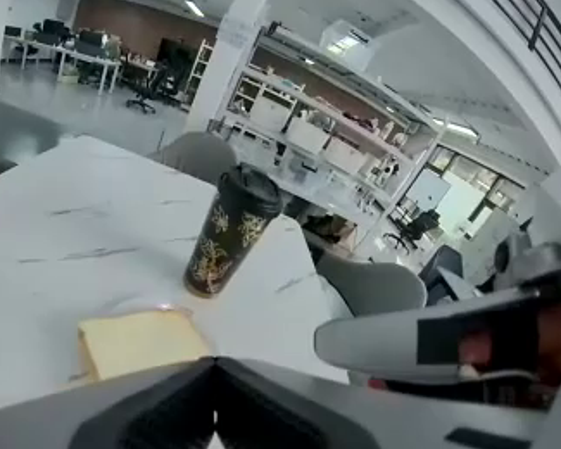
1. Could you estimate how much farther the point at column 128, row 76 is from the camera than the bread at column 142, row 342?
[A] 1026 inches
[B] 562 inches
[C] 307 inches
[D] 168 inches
D
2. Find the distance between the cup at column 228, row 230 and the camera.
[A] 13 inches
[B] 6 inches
A
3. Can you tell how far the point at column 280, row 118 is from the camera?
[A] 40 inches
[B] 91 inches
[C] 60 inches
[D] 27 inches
B
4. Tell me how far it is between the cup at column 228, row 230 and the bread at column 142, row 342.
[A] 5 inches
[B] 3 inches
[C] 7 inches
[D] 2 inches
C
